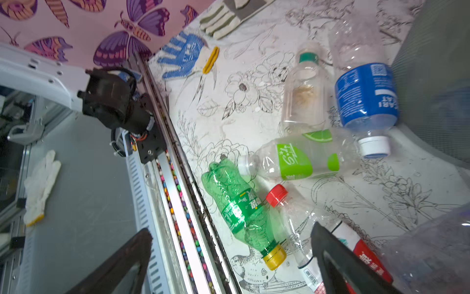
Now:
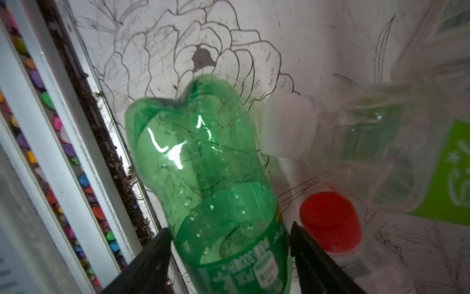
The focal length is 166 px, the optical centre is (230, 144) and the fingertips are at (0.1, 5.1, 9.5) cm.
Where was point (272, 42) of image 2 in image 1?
[243, 144]
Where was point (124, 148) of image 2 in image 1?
[201, 201]
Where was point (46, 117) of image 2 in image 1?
[178, 193]
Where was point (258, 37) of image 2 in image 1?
[238, 144]
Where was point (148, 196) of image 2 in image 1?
[211, 222]
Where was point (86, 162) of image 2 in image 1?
[189, 206]
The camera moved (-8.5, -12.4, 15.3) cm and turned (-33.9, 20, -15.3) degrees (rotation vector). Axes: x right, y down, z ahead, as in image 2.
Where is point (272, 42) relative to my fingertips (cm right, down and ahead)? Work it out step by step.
Match in image 1: (243, 144)
Lens distortion: small
Corrected for the turn = (243, 144) rotated by (33.9, -20, 15.3) degrees = (195, 26)
Shift in x = 195 - 272 = -77 px
Pixels from centre = 195 - 230 = -35 px
Depth = (focal length * move right - pixels from centre * move ahead) / shift = (166 * (-8.5) - (-35) * 15.3) / (-77) = (-1411 - (-535.5)) / (-77) = -875.5 / (-77) = 11.4 cm
Right of the camera ~ 2.9 cm
Down from the camera ~ -6.5 cm
From the fingertips = (right, down, depth) - fingertips = (2.9, -6.5, 11.4) - (0.1, 5.1, 9.5) = (2.8, -11.6, 1.9) cm
If I closed now, would that point be between the fingertips? no
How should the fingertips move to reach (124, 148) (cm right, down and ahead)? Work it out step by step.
Match in image 1: (201, 201)
Lens distortion: small, but non-square pixels can throw off triangulation
Depth ~ 14.0 cm
Right of the camera = (x - centre x) * depth / focal length = (124 - 230) * 14.0 / 166 = -8.9 cm
Down from the camera = (y - centre y) * depth / focal length = (148 - 144) * 14.0 / 166 = 0.3 cm
From the fingertips = (right, down, depth) - fingertips = (-8.9, 0.3, 14.0) - (0.1, 5.1, 9.5) = (-9.0, -4.8, 4.5) cm
If I closed now, would that point be between the fingertips? no
